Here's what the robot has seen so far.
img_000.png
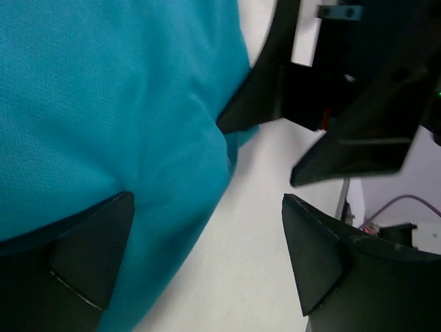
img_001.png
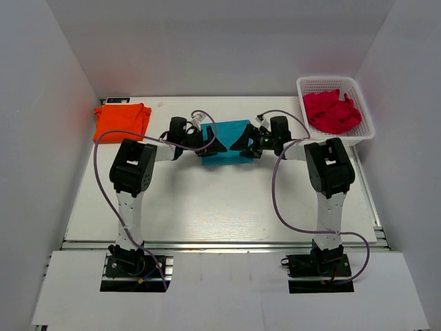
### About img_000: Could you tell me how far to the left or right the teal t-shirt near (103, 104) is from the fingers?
Left by 49 millimeters

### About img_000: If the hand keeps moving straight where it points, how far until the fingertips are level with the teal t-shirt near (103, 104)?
24 millimeters

